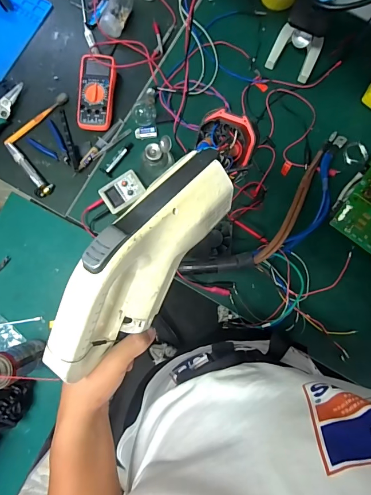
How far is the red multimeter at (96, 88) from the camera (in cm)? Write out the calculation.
Edge pixels: (99, 54), (94, 131)
Actual size ≈ 18.3 cm
Apparent size = √((99 - 94)² + (131 - 54)²) = 77 px
Focal length ≈ 340 px
Depth = focal length · actual size / apparent size = 340 · 18.3 / 77 = 80.8 cm
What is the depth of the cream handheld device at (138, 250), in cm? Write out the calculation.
Edge pixels: (213, 147), (57, 376)
Actual size ≈ 25.2 cm
Apparent size = √((213 - 57)² + (376 - 147)²) = 277 px
Depth = focal length · actual size / apparent size = 340 · 25.2 / 277 = 30.9 cm
